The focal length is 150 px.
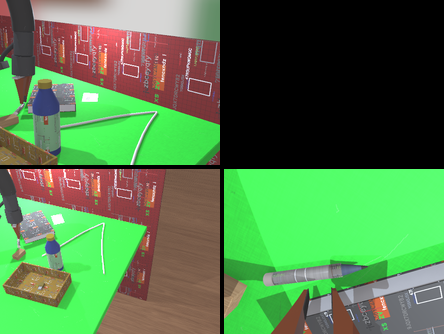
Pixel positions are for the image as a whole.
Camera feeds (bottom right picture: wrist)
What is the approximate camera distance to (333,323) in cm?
7.4

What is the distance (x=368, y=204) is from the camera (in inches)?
4.35

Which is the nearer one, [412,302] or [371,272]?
[412,302]

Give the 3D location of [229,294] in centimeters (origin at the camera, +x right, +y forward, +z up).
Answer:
(-8.7, 12.3, -3.6)

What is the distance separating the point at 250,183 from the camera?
111mm

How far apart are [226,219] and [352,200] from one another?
0.344 ft

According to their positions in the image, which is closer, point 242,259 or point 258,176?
point 258,176

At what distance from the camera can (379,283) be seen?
0.414ft

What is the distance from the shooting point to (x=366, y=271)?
5.06 inches

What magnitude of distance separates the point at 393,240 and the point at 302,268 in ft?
0.26

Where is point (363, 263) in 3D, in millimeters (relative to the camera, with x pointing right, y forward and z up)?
(25, 126, -10)

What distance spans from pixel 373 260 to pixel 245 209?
11.2 cm

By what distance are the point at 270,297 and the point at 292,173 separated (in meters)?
0.11

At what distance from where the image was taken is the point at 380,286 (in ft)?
0.40

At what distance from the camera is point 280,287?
0.14 meters

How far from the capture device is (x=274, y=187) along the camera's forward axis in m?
0.11
